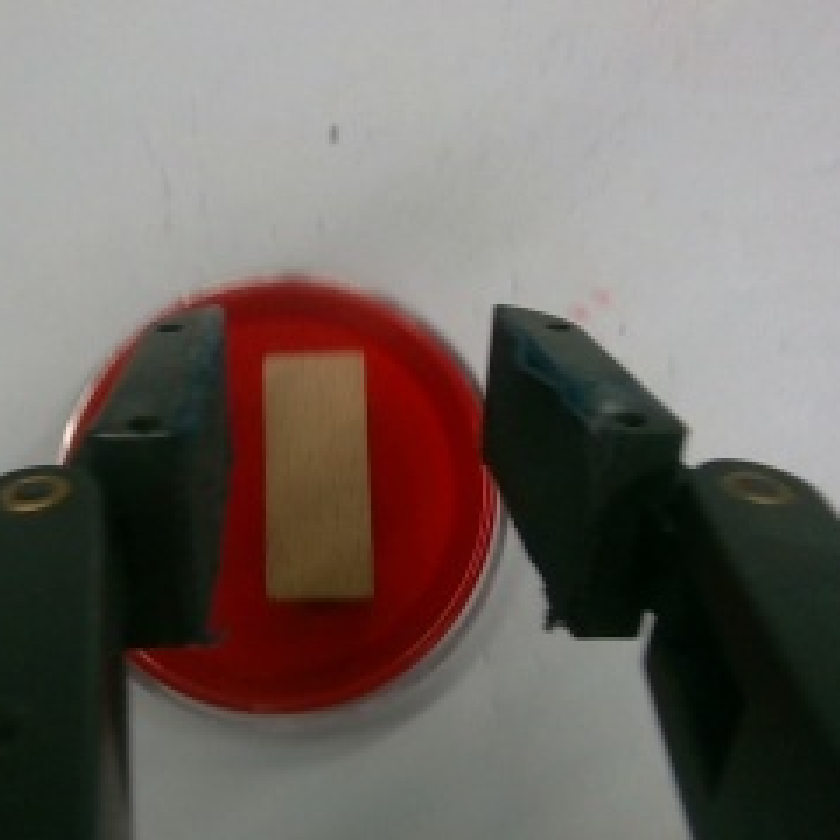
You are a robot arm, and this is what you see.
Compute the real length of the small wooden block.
Around 3.9 cm.
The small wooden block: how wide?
Around 1.6 cm.
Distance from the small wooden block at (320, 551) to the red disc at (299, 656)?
Around 1.9 cm.
